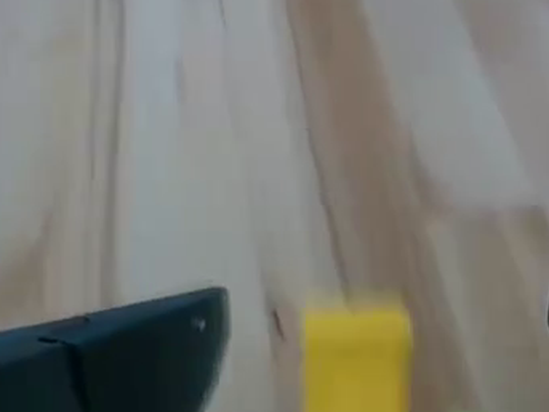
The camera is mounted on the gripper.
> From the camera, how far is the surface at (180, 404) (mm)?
88 mm
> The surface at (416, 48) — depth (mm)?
222 mm
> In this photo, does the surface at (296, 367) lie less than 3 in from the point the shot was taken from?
nope
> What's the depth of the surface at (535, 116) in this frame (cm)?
20 cm
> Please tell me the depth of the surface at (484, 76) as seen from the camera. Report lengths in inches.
8 in
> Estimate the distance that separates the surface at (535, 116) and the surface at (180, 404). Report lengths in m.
0.18 m
